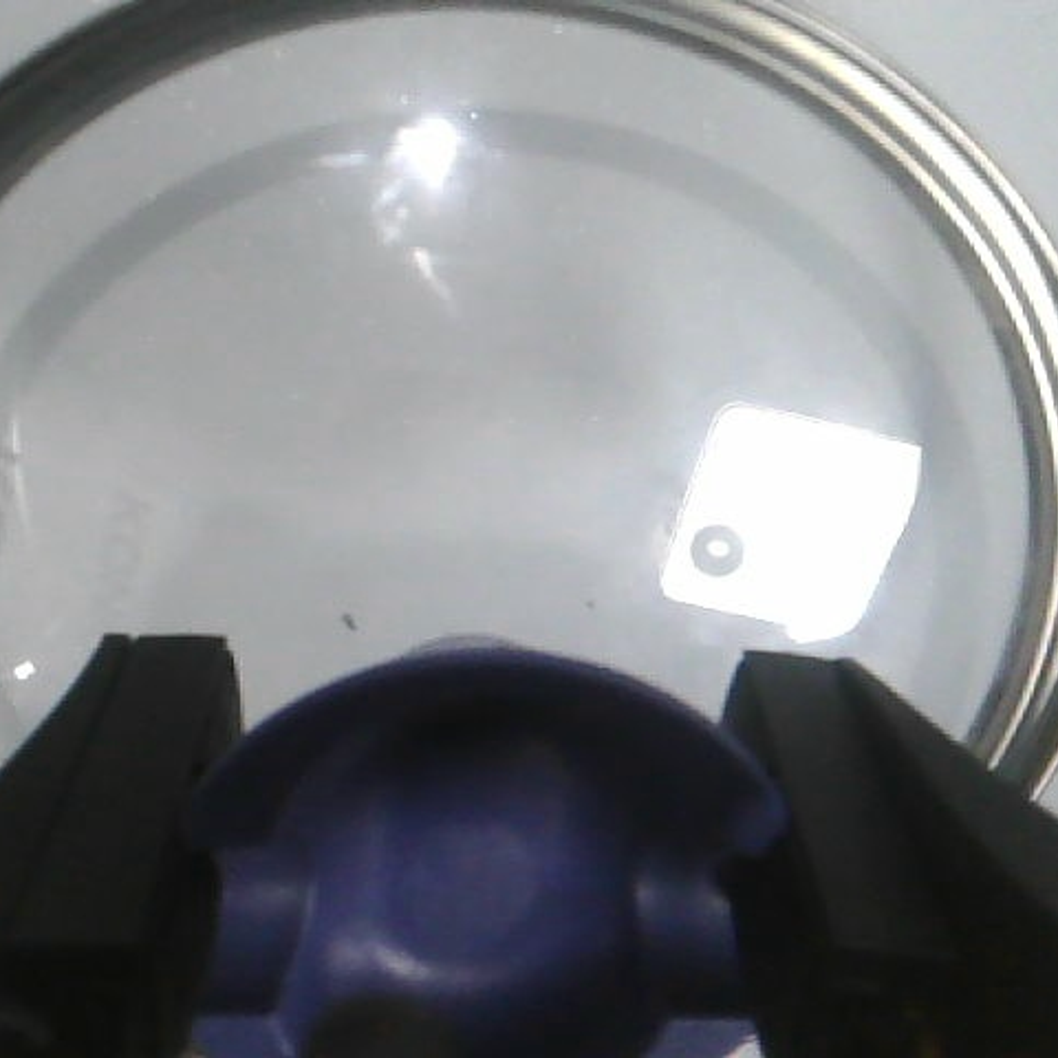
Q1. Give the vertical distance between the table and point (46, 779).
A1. 0.086 m.

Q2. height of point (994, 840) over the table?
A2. 0.094 m.

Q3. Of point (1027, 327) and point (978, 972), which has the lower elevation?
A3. Point (1027, 327).

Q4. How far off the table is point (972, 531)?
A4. 0.000 m.

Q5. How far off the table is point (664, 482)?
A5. 0.000 m.

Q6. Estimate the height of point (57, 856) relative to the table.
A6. 0.094 m.

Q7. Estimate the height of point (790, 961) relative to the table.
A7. 0.094 m.

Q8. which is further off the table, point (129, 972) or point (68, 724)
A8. Point (129, 972).

